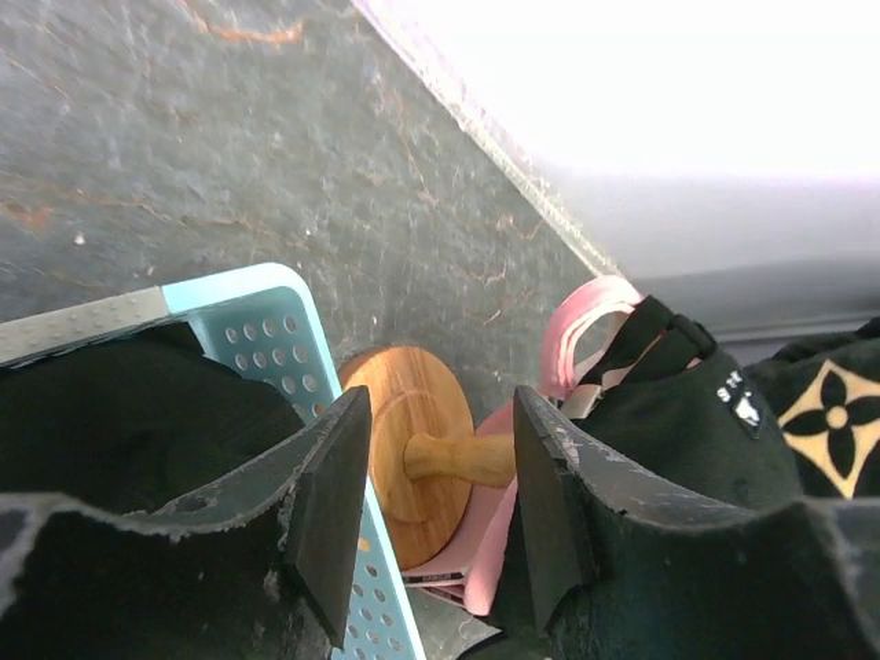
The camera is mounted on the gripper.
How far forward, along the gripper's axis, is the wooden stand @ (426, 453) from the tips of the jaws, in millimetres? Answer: 85
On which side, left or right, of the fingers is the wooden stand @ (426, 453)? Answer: left
